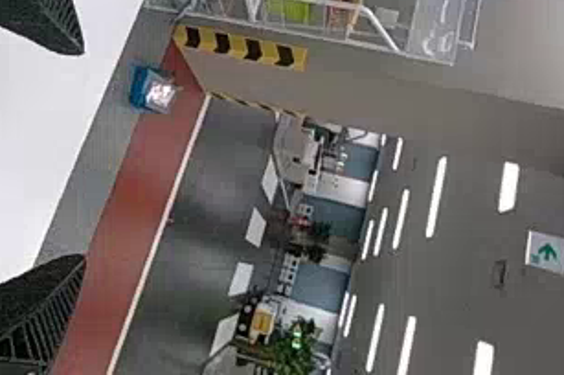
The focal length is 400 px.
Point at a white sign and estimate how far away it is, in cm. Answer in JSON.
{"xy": [546, 247], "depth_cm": 254.1}
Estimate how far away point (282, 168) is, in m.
8.246
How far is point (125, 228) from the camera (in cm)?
243.6
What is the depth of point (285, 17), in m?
1.678
